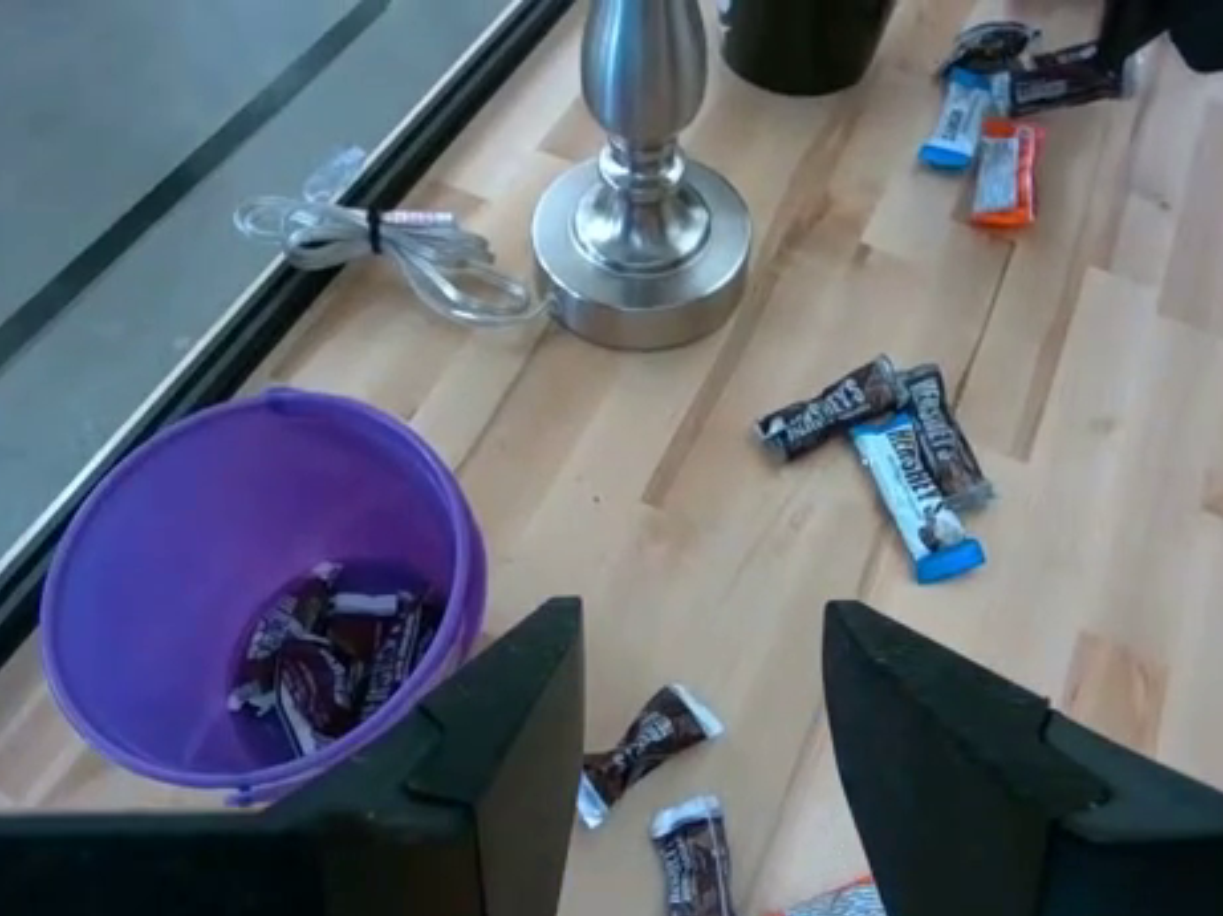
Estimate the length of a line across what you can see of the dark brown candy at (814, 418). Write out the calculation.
True size ≈ 8.2 cm
Edges: (764, 444), (897, 378)
Size in the image = √((897 - 764)² + (444 - 378)²) = 148 px
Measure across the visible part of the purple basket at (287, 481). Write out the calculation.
True size ≈ 14.5 cm
Edges: (86, 736), (430, 449)
Size in the image = √((430 - 86)² + (736 - 449)²) = 448 px
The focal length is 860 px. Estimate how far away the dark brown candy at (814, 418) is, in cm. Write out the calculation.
Distance from the camera = focal length · true size / size in the image = 860 · 8.2 / 148 = 47.6 cm
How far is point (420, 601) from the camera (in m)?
0.397
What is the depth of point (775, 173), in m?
0.555
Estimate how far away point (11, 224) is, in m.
1.716
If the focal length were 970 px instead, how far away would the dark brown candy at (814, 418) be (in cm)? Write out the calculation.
Distance from the camera = focal length · true size / size in the image = 970 · 8.2 / 148 = 53.7 cm
